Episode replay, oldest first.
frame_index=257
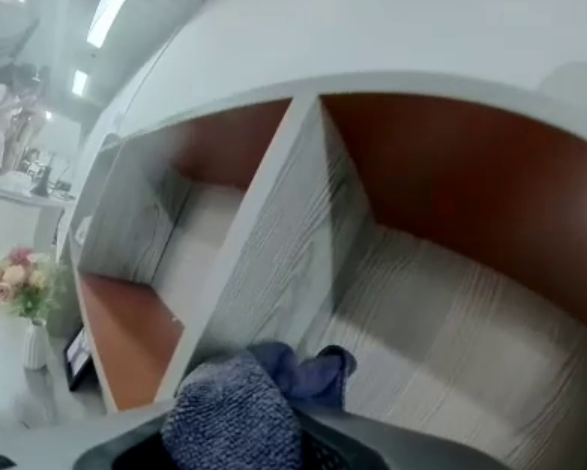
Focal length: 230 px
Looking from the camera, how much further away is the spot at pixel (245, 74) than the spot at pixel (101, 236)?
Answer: by 15.2cm
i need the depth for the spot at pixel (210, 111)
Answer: Somewhere near 14.2cm.
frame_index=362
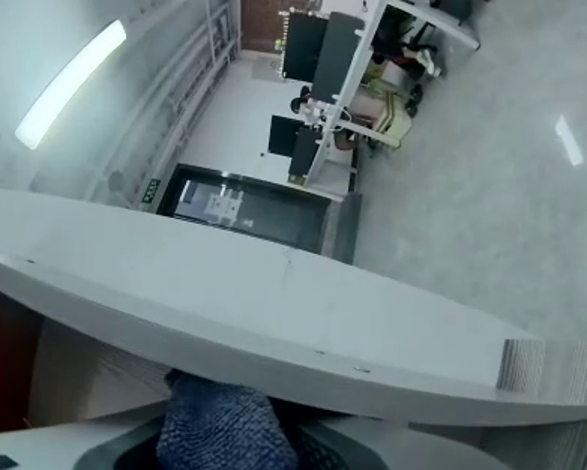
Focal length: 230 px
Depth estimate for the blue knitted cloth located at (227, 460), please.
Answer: The depth is 4.8cm.
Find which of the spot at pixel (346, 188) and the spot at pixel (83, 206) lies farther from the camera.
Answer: That would be the spot at pixel (346, 188).
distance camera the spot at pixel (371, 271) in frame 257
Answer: Roughly 19.1cm.
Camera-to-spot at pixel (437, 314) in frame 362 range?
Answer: About 22.7cm from the camera.
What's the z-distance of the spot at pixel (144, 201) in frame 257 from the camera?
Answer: 31.7cm.
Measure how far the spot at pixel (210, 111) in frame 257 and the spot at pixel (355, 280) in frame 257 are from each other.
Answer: Around 16.9cm, point to point.
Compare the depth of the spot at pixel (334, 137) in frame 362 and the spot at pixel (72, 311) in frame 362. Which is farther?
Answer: The spot at pixel (334, 137) in frame 362, I'd say.
